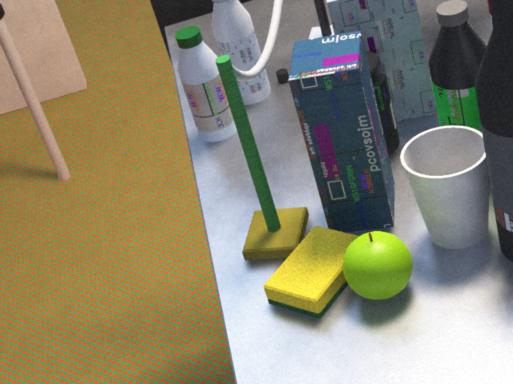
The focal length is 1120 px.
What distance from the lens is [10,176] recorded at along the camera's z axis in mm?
2727

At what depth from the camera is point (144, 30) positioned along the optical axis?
125.60 inches

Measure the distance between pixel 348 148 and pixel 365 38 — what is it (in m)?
0.19

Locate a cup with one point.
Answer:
(451, 195)

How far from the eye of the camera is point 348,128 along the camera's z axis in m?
1.07

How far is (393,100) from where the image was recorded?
1.28 metres

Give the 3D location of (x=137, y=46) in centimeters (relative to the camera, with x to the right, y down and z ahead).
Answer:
(-33.2, -40.6, 311.7)

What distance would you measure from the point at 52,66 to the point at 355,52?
198.8cm

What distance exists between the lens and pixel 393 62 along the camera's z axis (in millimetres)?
1247

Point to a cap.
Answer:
[282, 76]

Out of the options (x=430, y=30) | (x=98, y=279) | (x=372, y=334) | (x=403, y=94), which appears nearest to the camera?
(x=372, y=334)

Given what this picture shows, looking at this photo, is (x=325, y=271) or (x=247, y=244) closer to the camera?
(x=325, y=271)

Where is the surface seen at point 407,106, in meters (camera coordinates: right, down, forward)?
(0.173, -0.099, 1.280)

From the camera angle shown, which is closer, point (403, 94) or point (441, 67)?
point (441, 67)

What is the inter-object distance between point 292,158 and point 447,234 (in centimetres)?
26.4

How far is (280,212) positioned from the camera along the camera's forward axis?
118.5 centimetres

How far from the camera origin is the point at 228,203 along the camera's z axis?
1.25m

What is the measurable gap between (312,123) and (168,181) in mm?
1485

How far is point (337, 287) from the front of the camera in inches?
42.23
